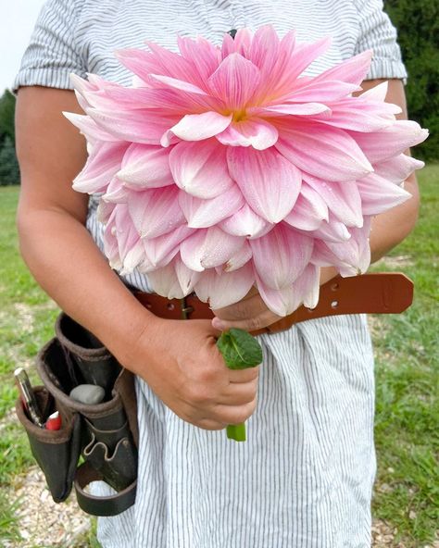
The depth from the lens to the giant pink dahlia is 26in.
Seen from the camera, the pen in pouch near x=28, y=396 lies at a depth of 43in.
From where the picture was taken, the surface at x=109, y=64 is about 37in away.
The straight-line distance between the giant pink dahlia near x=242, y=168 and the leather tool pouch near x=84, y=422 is 20in.
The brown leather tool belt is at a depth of 36in.
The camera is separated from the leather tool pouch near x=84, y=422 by 41in.
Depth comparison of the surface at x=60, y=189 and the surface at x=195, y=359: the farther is the surface at x=60, y=189.
